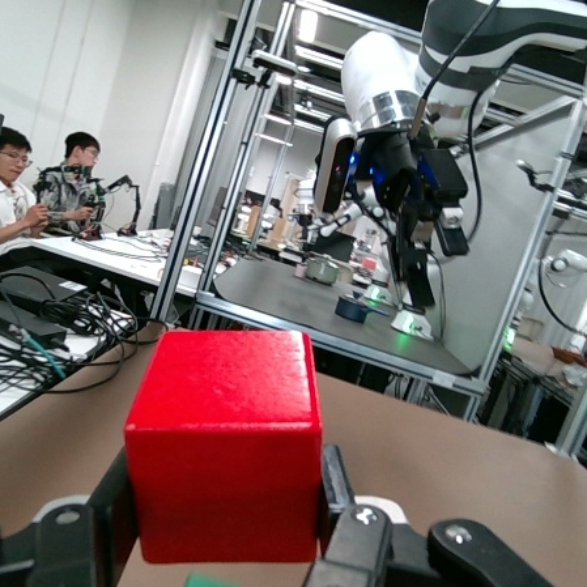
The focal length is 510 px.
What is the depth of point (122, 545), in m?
0.131
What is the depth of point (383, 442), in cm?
105.7
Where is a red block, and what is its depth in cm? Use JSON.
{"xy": [224, 422], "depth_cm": 12.2}
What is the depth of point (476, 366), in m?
2.094
